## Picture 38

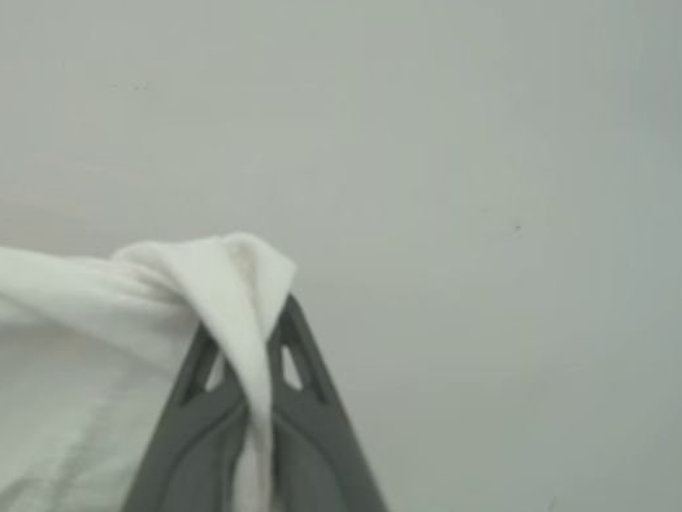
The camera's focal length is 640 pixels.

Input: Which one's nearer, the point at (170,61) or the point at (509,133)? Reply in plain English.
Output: The point at (170,61) is in front.
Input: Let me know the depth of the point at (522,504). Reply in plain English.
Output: 45.5 cm from the camera.
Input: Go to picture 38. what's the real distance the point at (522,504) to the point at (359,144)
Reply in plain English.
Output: 28.1 cm
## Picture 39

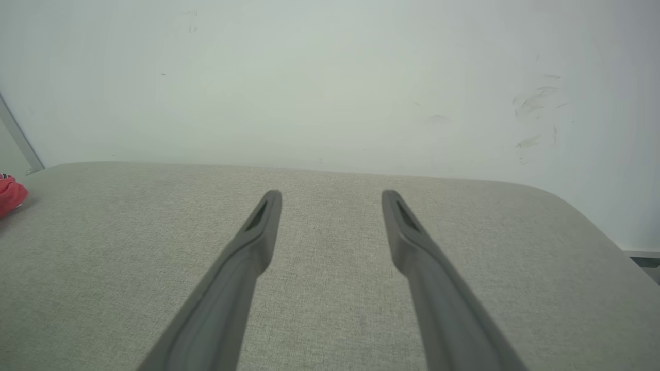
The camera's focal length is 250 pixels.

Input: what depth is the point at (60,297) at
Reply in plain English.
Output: It's about 24.4 cm away.
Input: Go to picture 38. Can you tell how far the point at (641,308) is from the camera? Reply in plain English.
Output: Close to 42.4 cm.
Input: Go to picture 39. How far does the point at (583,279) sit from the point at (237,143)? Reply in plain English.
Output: approx 68.7 cm
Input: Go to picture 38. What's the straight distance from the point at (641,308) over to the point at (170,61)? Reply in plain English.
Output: Close to 32.2 cm.
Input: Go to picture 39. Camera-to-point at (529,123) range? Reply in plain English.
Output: Somewhere near 53.7 cm.
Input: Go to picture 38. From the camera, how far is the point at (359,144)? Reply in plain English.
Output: The depth is 35.0 cm.
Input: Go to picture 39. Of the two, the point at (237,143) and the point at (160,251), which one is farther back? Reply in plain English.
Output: The more distant is the point at (237,143).
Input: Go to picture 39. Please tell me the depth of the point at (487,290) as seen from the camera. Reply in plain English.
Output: The depth is 25.1 cm.
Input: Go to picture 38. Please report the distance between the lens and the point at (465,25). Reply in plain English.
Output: The point at (465,25) sits about 35.0 cm away.
